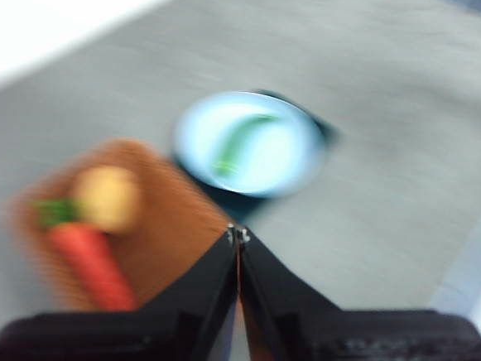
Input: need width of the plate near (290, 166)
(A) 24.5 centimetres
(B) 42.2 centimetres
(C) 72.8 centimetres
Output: A
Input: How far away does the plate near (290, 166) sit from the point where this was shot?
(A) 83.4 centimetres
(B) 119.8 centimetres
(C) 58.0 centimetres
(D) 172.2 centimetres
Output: C
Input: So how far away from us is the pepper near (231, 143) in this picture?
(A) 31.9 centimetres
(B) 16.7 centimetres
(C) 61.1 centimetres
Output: C
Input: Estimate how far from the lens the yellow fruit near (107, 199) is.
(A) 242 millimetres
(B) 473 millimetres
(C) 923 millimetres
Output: B
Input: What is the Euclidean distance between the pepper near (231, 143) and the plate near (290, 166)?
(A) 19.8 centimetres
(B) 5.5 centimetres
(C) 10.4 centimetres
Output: C
